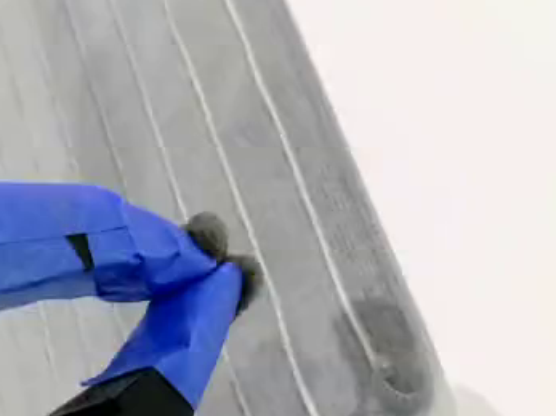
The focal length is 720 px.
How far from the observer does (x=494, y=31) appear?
169mm

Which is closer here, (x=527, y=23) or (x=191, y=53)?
(x=527, y=23)

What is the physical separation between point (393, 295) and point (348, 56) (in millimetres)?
65

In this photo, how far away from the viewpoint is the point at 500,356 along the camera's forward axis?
0.166 metres

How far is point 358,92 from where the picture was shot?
0.192 m

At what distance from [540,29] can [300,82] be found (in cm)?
6.6

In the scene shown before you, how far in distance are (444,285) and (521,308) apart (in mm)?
19

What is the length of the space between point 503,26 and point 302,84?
0.057m

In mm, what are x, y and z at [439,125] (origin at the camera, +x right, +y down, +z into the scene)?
(40, -20, 178)

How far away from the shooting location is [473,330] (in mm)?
170

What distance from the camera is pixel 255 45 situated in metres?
0.212

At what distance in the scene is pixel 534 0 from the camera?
16.3 cm

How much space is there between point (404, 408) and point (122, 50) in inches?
6.15

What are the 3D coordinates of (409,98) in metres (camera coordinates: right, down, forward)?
(0.033, -0.028, 0.183)

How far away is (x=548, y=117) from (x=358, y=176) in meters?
0.050

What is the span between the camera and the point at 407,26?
185mm

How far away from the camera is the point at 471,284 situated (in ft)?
0.561

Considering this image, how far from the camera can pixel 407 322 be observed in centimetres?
17.9

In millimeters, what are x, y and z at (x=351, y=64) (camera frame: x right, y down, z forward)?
(20, -39, 194)

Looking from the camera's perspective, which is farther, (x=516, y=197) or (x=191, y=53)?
(x=191, y=53)
